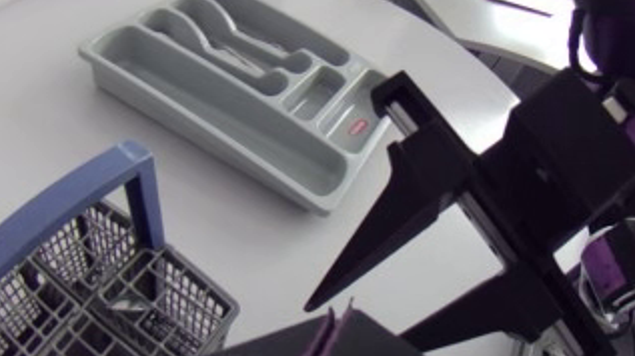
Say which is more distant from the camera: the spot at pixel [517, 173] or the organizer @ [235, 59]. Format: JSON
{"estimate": "organizer @ [235, 59]"}
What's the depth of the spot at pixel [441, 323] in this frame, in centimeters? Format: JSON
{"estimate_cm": 18.6}
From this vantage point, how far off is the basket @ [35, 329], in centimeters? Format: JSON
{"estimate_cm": 21.2}
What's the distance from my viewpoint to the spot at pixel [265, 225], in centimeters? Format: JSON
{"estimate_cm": 45.4}
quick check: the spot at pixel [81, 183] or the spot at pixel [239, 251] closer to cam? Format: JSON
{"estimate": "spot at pixel [81, 183]"}
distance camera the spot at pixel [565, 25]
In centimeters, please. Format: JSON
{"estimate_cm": 135.0}
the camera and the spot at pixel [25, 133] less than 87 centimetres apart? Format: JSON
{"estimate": true}
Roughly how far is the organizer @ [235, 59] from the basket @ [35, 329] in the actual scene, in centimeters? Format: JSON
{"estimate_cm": 45.1}
